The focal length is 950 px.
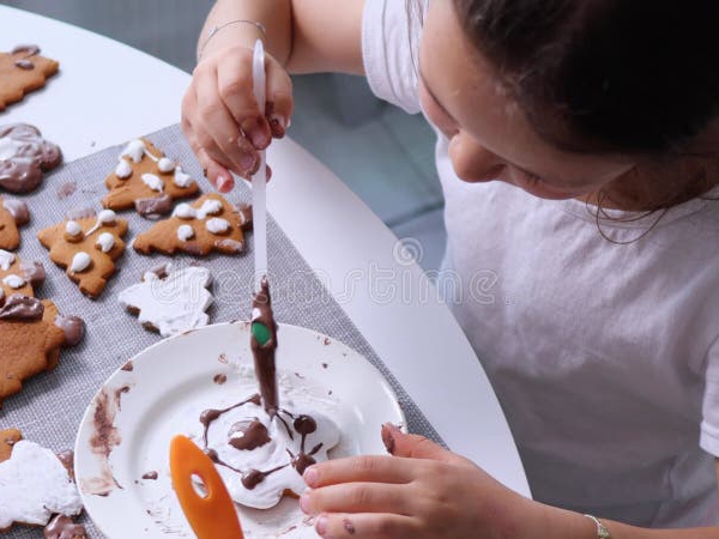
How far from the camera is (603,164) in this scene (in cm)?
67

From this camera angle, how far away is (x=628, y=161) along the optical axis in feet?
2.20

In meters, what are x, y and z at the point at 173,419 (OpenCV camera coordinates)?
(-0.16, 0.13, 0.83)

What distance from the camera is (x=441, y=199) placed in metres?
1.96

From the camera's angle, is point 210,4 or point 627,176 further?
point 210,4

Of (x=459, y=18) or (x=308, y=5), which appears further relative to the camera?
(x=308, y=5)

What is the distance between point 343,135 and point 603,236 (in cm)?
123

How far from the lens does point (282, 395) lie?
84 centimetres

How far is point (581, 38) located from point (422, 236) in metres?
1.34

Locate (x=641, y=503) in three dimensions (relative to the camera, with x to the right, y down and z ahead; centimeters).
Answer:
(33, 28, 113)

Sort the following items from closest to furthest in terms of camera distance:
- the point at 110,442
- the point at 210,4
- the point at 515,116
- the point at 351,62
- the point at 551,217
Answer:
the point at 515,116 < the point at 110,442 < the point at 551,217 < the point at 351,62 < the point at 210,4

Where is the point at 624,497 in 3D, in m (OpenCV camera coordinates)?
(0.31, 0.27, 1.13)

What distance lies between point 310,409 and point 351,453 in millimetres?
54

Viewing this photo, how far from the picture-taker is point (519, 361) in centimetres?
104

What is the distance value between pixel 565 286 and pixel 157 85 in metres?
0.55

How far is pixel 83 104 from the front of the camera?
1.13m

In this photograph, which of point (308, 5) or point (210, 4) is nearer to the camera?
point (308, 5)

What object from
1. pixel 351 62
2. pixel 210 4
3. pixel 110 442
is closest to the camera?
pixel 110 442

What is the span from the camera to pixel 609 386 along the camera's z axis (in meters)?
1.00

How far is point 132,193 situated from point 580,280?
0.48 metres

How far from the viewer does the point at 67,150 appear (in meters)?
1.08

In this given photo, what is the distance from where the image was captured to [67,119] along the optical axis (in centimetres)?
112

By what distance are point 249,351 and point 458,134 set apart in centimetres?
28
